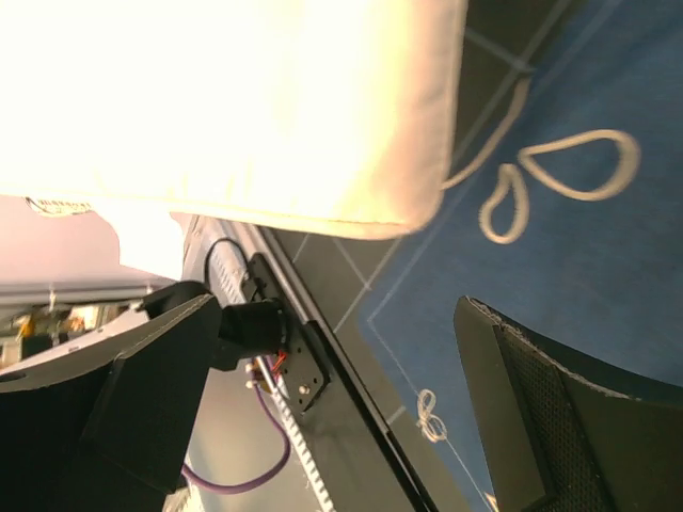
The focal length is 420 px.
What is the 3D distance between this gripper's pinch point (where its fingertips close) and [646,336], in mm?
185

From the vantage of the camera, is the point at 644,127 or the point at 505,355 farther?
the point at 644,127

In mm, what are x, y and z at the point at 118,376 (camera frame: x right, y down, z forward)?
(-45, 24, 82)

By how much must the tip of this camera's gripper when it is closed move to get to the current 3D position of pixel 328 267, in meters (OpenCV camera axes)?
(-0.013, -0.006, 0.291)

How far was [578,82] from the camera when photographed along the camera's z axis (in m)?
0.249

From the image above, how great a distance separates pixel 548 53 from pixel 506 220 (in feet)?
0.354

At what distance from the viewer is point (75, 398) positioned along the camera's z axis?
2.73 inches

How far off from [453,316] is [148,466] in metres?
0.257

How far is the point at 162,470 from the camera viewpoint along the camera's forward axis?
4.13 inches

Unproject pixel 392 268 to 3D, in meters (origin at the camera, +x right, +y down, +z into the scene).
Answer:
(0.043, 0.011, 0.368)

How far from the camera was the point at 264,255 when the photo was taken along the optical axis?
20.98 inches

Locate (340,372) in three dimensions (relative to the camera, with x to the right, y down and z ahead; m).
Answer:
(-0.002, 0.118, 0.422)

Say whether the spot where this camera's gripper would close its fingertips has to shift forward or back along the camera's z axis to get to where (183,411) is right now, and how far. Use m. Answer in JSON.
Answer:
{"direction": "back", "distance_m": 0.033}

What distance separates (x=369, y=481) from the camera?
388 millimetres

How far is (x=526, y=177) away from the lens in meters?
0.274

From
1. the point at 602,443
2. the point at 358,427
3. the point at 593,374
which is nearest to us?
the point at 602,443

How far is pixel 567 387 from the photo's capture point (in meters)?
0.079

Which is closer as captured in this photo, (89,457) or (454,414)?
(89,457)

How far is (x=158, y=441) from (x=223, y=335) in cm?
32.9

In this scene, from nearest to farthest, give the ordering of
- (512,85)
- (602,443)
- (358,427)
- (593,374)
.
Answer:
1. (602,443)
2. (593,374)
3. (512,85)
4. (358,427)

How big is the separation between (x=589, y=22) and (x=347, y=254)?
26.1cm

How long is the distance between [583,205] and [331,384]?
29.0 centimetres

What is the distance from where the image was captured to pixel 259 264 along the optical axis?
53.2cm

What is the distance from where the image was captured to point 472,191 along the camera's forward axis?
0.305 m

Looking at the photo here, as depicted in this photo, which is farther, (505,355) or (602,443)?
(505,355)

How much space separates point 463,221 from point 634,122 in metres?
0.119

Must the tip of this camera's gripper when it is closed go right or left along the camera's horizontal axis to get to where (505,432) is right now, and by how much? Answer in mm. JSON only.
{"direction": "right", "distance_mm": 43}
